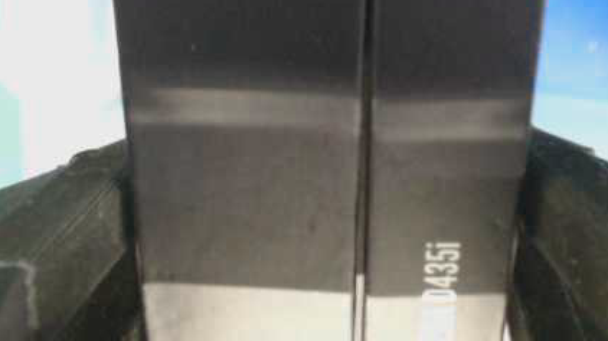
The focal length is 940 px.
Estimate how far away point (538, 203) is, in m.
0.122
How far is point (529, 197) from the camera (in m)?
0.125
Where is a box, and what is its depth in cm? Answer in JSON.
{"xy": [327, 41], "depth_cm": 10.9}
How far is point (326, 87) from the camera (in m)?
0.112
